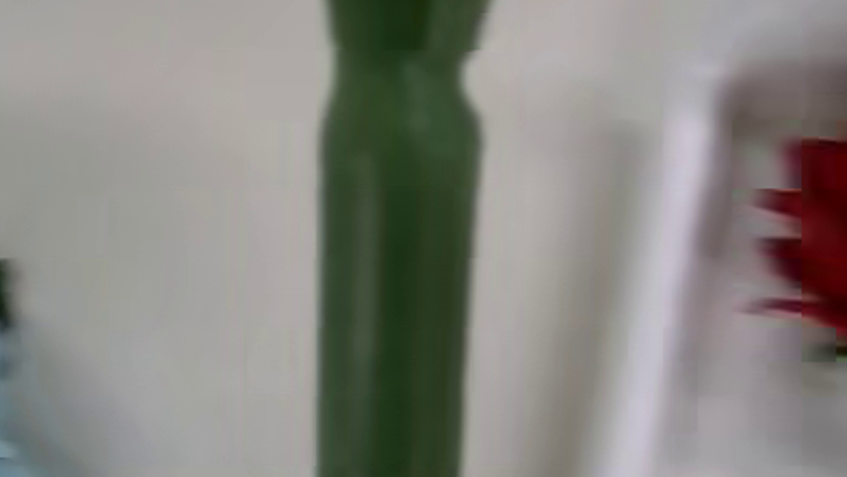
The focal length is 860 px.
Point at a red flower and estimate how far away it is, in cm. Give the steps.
Pixel: (826, 256)
Endpoints: (815, 139), (815, 319)
Size in pixels = 319 - 139 = 180 px
True size ≈ 5.8 cm
Depth = focal length * true size / size in pixels = 860 * 5.8 / 180 = 27.7 cm
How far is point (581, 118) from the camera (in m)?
0.312
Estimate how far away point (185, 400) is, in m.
0.336
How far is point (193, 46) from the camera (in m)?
0.338
